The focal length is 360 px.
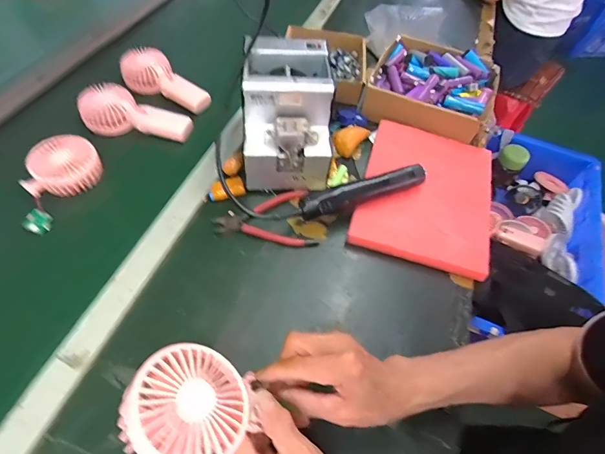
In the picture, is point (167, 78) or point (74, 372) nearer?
point (74, 372)

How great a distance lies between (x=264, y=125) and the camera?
0.520 meters

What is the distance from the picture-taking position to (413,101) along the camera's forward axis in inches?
23.99

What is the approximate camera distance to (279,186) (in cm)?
55.2

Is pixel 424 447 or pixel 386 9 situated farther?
pixel 386 9

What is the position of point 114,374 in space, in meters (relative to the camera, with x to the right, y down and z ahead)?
(-0.204, 0.159, 0.395)

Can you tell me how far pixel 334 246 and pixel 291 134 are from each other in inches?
6.57

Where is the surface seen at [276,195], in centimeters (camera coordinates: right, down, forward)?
(-4.0, -4.8, 55.6)

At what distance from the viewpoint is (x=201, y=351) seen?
30.1cm

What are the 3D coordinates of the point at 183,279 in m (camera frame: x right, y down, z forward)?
(-0.147, 0.065, 0.449)

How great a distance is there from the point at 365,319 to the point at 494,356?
14.7 centimetres

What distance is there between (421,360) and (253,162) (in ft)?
1.064

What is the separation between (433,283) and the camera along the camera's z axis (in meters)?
0.497

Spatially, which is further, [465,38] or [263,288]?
[465,38]

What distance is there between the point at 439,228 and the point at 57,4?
1052 mm

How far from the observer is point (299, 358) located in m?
0.327

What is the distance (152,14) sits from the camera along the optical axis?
2.782ft

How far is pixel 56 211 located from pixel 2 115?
187mm

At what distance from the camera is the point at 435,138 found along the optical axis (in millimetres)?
617

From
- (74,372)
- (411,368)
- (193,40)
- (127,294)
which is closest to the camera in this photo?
(411,368)

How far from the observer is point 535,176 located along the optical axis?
93.0cm

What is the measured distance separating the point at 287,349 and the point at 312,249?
7.76 inches

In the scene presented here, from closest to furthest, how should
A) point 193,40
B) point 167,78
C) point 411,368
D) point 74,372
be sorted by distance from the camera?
1. point 411,368
2. point 74,372
3. point 167,78
4. point 193,40
